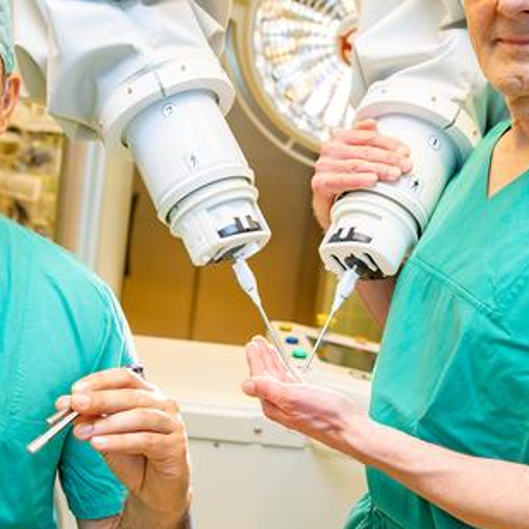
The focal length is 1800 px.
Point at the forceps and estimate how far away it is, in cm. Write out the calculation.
Position in the image: (64, 422)
Edge pixels: (28, 449), (139, 365)
Span in pixels = sqrt((139 - 28)^2 + (449 - 365)^2) = 139 px
Physical span: about 13.9 cm
Depth = focal length * physical span / span in pixels = 1800 * 13.9 / 139 = 180.0 cm
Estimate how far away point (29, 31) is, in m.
1.996
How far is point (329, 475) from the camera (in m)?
2.642
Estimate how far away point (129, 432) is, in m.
1.783
